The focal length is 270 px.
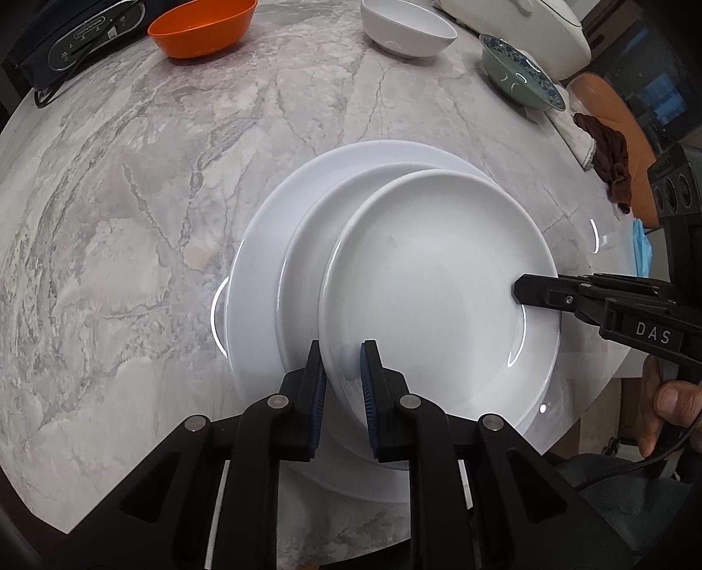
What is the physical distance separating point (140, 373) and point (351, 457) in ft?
0.43

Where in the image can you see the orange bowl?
(202,26)

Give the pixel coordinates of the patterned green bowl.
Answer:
(518, 79)

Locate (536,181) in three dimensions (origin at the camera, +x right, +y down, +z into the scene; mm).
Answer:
(203, -108, 221)

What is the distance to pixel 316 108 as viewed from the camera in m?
0.18

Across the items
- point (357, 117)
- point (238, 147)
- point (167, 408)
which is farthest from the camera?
point (357, 117)

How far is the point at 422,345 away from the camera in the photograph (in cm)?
14.2

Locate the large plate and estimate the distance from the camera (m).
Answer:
(259, 262), 0.125 m

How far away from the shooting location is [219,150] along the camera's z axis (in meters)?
0.16

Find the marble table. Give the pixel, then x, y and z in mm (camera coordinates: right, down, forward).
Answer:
(131, 219), at (-142, -42, 136)

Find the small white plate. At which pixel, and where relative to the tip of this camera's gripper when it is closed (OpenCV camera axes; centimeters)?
(438, 298), offset (5.3, -2.6, 1.7)

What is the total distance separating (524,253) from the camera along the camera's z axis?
5.74 inches

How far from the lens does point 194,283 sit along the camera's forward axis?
0.459 ft

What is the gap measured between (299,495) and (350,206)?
17.4cm

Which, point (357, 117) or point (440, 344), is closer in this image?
point (440, 344)

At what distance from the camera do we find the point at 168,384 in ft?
0.41

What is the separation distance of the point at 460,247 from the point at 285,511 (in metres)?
0.20

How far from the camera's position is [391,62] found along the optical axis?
214 millimetres

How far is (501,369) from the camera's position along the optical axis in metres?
0.15

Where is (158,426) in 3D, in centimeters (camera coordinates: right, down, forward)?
(-11.2, 8.7, 11.8)

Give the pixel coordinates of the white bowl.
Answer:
(407, 31)

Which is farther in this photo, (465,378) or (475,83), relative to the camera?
(475,83)

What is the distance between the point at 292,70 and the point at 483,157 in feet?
0.62
